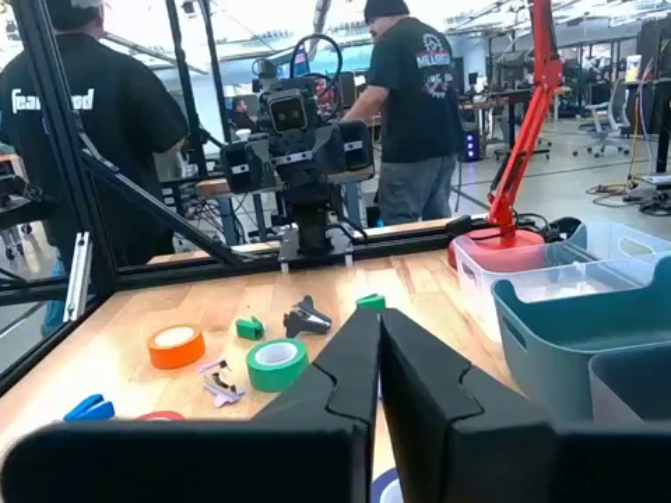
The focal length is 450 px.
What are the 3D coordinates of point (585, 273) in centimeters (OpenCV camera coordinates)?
(25.0, 2.2, 45.1)

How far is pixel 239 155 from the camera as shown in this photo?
0.589 m

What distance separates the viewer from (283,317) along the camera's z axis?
595mm

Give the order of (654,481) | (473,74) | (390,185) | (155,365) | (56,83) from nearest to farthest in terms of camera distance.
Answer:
(654,481) → (155,365) → (56,83) → (390,185) → (473,74)

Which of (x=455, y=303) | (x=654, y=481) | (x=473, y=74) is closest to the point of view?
(x=654, y=481)

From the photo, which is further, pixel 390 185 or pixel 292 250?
pixel 390 185

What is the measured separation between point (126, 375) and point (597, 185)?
14.609 feet

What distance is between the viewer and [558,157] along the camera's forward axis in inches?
193.52

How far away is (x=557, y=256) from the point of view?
2.050ft

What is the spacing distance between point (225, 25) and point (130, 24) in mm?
799

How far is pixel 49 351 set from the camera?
592 mm

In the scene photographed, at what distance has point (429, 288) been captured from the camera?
0.625 metres

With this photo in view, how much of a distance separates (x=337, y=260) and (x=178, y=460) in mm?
739

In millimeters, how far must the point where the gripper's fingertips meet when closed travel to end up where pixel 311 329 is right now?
439

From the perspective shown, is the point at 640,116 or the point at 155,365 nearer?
the point at 155,365

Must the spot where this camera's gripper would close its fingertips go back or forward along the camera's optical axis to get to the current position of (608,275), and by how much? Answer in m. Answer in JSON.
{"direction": "forward", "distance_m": 0.337}

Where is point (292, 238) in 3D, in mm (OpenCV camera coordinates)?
(-76, -24, 818)

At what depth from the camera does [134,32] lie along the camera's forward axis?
3134 millimetres

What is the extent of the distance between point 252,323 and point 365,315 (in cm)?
47.2

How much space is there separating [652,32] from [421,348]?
4.828 m

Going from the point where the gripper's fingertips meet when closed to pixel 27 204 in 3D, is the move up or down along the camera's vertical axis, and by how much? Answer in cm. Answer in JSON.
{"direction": "up", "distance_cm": 10.2}

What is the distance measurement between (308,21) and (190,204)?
2294mm

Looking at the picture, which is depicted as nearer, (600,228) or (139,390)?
(139,390)

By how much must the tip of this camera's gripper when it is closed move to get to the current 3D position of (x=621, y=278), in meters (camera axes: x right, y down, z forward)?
(0.271, 0.009, 0.334)

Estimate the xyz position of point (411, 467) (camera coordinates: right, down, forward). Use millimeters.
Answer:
(13, 36, 76)

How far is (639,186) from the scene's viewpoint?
388.8 cm

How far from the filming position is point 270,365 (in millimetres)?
442
